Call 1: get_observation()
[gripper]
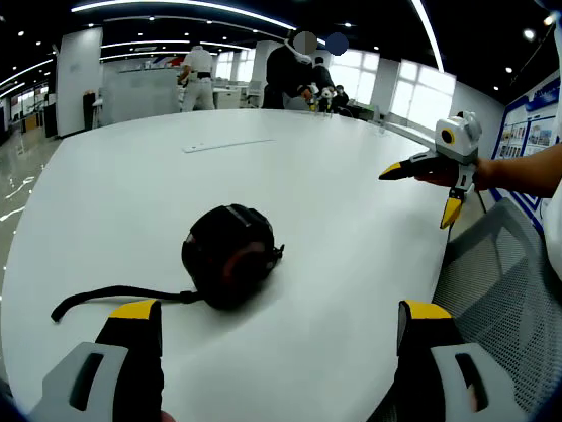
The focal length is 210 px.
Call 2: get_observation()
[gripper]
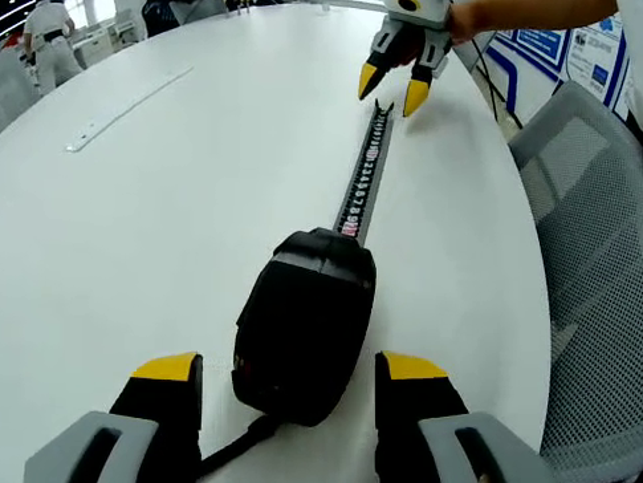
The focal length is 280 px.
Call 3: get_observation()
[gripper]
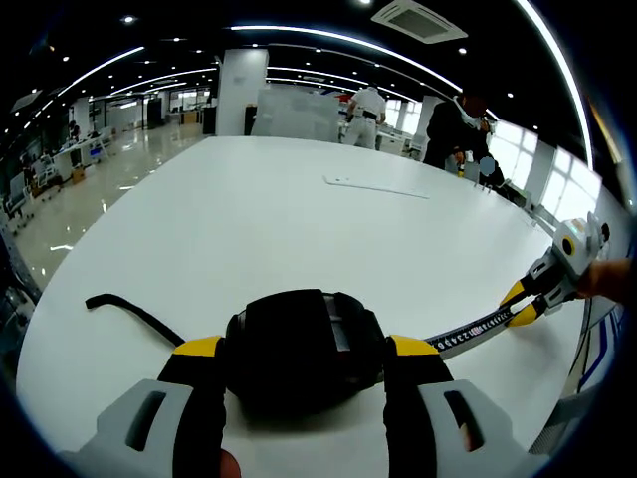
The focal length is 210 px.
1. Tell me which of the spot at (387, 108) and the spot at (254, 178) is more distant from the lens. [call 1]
the spot at (387, 108)
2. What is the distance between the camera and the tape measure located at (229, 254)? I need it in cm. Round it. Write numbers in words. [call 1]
sixteen centimetres
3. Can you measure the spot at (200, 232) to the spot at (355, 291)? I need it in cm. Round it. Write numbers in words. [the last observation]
twenty-one centimetres
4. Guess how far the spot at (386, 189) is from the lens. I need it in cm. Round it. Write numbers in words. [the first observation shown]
forty-nine centimetres
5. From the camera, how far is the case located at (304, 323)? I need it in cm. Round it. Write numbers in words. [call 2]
nine centimetres
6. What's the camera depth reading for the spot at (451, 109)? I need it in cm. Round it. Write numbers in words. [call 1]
three hundred forty-nine centimetres
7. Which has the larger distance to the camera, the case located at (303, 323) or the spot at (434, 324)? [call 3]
the spot at (434, 324)
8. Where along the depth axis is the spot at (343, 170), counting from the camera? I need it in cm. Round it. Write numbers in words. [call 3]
fifty-seven centimetres
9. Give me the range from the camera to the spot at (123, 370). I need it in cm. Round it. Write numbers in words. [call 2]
thirteen centimetres
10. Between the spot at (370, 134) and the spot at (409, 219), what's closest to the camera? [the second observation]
the spot at (409, 219)
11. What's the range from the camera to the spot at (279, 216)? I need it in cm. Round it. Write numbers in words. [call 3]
thirty-one centimetres
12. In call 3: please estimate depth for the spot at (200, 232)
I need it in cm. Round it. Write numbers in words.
twenty-five centimetres
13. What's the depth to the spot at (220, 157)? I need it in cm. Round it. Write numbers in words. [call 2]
twenty-six centimetres
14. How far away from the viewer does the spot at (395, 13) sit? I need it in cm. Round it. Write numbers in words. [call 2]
twenty-five centimetres
